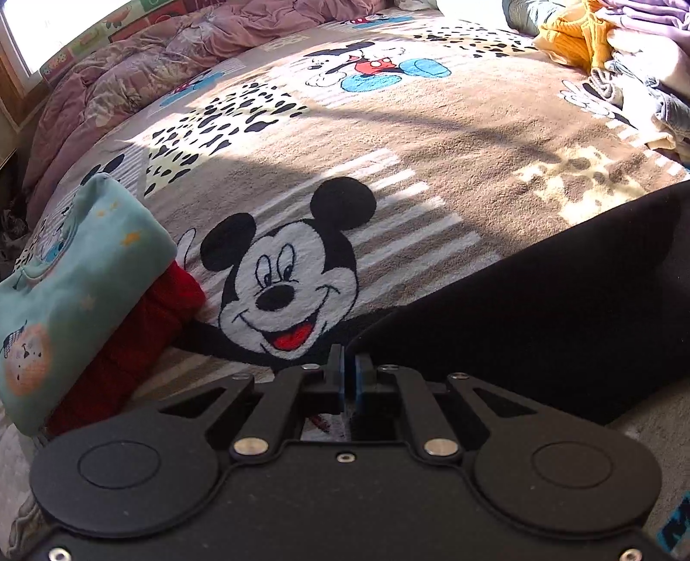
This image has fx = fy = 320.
<question>What's the distance to the crumpled purple quilt located at (151, 64) from the camera position in cm?</question>
<answer>74.9</answer>
<question>Please give distance of the spot at (235, 291) from the red garment located at (142, 327). (Unit: cm)</question>
<answer>8.1</answer>
<question>What is the depth separation between the black garment located at (538, 311) and the red garment located at (142, 327), the farther of the two in cm?</question>
<answer>6.1</answer>
<question>Which one is closer to the lens, the spot at (434, 46) or the spot at (586, 178), in this image?</question>
<answer>spot at (586, 178)</answer>
<question>How far from the camera would you say the spot at (170, 253) is in cm?</question>
<answer>20.0</answer>
<question>Looking at this photo, would you say the spot at (483, 410) is nearer to the camera than the spot at (235, 291)?</question>
<answer>Yes.</answer>
<question>What's the distance between the black garment located at (538, 311) and the crumpled purple quilt located at (151, 64) in cm?</question>
<answer>121.4</answer>
<question>What's the camera's distance to the spot at (473, 111) in cm?</question>
<answer>33.6</answer>
